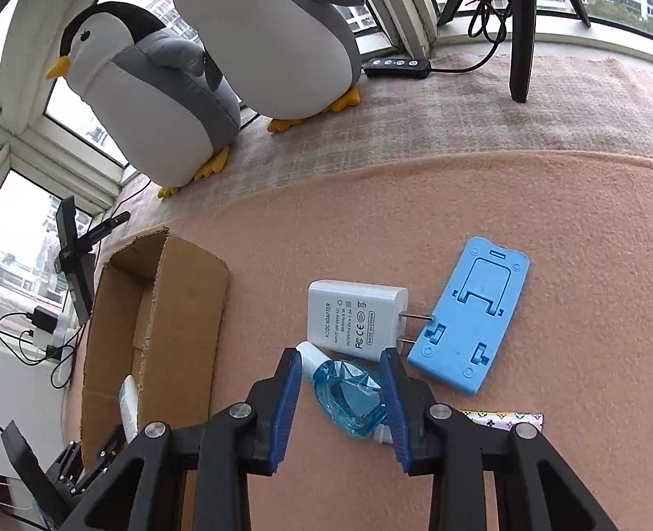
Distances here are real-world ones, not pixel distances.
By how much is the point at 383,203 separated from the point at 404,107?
0.091 m

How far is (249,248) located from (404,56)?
22.6 centimetres

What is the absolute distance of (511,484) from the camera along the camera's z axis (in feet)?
0.155

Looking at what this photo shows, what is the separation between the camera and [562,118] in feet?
0.390

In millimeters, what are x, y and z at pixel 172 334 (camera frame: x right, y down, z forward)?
(-98, 43, 161)

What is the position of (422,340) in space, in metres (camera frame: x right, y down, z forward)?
(0.042, 0.033, 0.120)

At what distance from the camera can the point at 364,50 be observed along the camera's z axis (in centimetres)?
22.8

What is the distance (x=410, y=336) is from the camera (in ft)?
0.430

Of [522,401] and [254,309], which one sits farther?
[254,309]

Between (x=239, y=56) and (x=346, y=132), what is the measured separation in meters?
0.116

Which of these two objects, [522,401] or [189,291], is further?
[189,291]

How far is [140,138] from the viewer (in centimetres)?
25.2

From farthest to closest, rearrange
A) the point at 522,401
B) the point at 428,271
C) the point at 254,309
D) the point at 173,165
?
the point at 173,165 > the point at 254,309 > the point at 428,271 > the point at 522,401

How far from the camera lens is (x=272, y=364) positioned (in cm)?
17.2

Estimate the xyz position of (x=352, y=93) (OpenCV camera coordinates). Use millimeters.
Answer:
(20, -149, 217)

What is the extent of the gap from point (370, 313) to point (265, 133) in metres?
0.233

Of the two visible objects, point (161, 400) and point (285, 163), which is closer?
point (161, 400)

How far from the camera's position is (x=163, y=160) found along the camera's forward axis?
0.921 ft

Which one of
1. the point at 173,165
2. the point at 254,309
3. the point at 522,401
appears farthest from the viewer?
the point at 173,165

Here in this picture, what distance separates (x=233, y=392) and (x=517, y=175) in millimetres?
229

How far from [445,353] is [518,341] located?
34mm

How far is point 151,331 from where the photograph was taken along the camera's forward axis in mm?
147

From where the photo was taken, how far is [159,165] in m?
0.285
